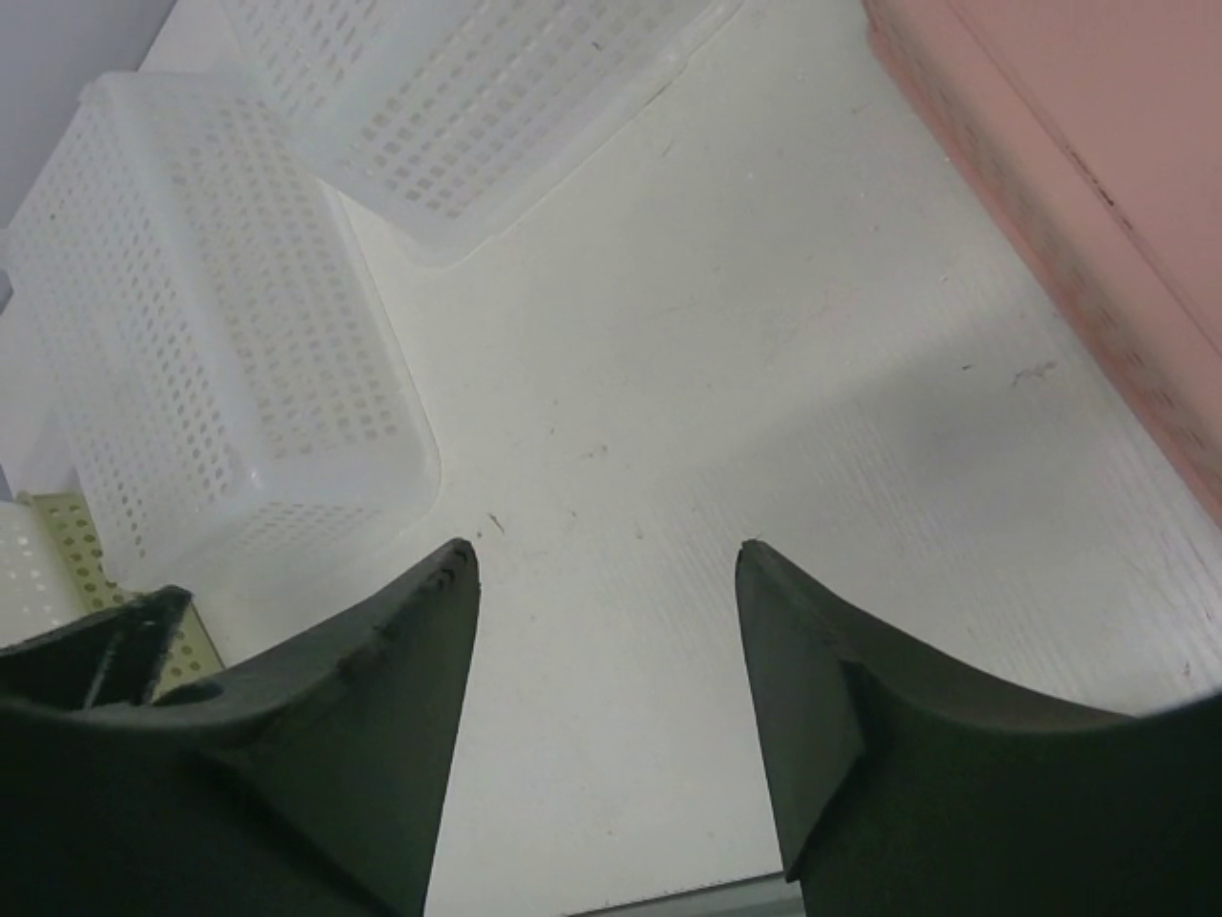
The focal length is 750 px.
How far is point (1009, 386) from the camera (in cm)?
29.8
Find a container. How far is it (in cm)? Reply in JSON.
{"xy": [239, 409], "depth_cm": 40.2}
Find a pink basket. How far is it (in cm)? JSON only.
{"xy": [1072, 106], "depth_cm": 20.9}
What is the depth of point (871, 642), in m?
0.090
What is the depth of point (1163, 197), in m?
0.201
